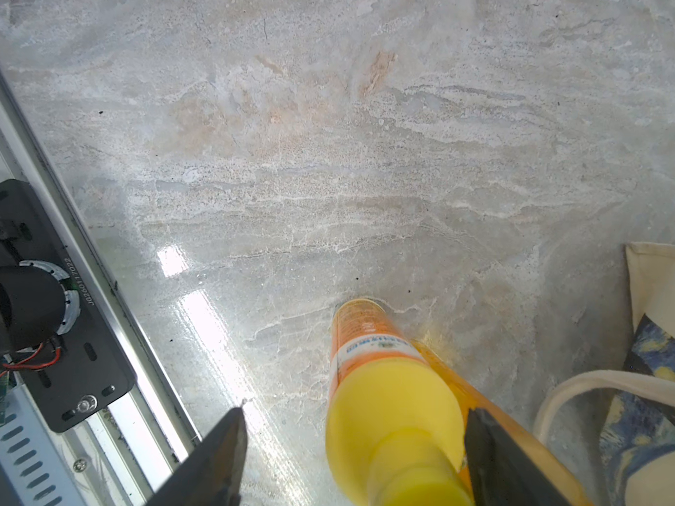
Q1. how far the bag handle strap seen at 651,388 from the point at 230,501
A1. 264 millimetres

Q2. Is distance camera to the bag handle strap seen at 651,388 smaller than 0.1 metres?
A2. no

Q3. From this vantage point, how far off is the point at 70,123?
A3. 313 millimetres

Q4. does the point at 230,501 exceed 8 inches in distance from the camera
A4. no

